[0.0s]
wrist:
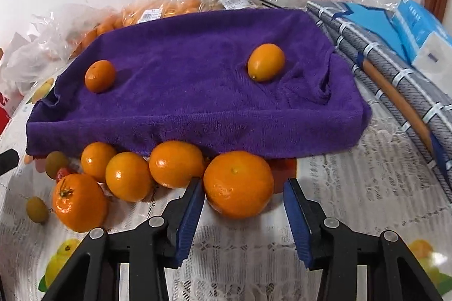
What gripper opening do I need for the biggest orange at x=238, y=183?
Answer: I'd estimate 3.7 centimeters.
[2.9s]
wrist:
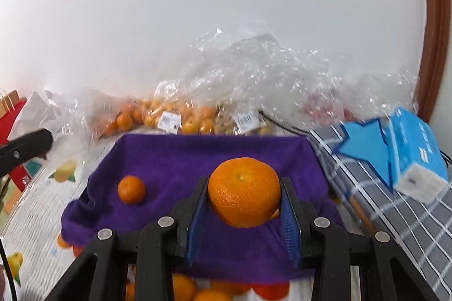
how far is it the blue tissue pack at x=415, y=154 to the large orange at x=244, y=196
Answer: Somewhere around 25.2 centimeters.
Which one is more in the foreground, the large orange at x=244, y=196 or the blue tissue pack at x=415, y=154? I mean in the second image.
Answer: The large orange, by the look of it.
